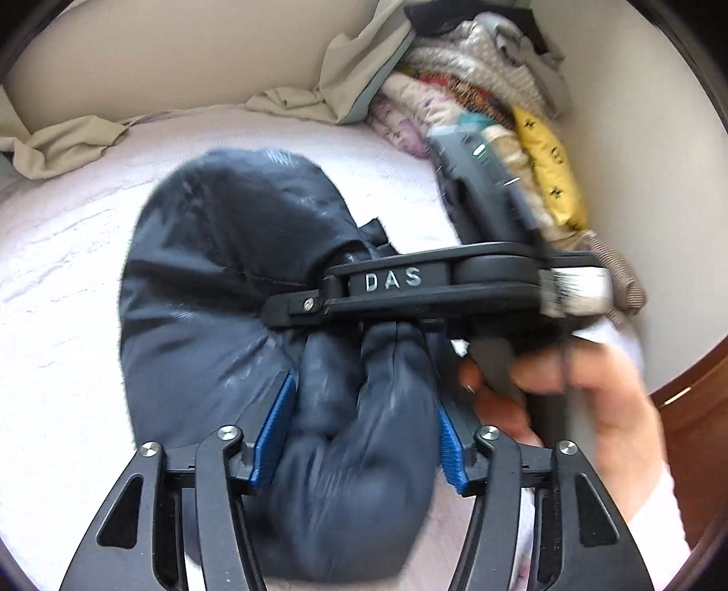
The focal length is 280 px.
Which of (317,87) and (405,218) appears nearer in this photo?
(405,218)

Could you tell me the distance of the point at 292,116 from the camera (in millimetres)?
604

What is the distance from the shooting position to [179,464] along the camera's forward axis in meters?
0.062

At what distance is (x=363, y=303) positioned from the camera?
95mm

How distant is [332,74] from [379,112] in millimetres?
191

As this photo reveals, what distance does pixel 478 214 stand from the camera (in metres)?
0.086

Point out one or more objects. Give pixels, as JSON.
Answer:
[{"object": "white bed", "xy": [58, 281]}, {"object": "dark padded jacket", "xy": [228, 281]}]

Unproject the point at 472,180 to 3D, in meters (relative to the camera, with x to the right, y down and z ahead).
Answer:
(0.042, -0.046, 0.087)

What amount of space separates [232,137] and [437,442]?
2.135 ft

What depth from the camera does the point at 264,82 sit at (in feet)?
1.932

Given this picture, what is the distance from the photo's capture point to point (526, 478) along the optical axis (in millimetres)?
61

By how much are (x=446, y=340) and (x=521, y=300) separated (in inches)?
1.79

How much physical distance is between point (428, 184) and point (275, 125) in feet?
1.310

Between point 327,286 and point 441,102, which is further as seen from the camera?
point 441,102

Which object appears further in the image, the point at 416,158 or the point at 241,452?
the point at 416,158

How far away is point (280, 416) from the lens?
9.0 centimetres

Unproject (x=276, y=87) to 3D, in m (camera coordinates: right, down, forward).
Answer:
(-0.238, -0.663, 0.622)

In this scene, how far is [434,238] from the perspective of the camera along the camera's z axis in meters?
0.415
